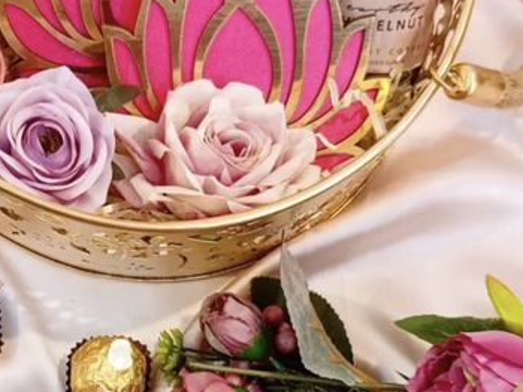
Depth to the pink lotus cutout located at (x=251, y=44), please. Around 68.6 centimeters.
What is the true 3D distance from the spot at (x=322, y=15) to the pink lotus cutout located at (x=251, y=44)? Around 3.2 centimeters.
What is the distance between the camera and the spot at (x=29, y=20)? Around 69.4 centimeters.
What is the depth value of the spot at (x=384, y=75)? Around 72.2 centimeters.
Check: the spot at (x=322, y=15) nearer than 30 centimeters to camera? No.
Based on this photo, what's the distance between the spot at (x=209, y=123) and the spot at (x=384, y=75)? Around 10.5 centimeters.
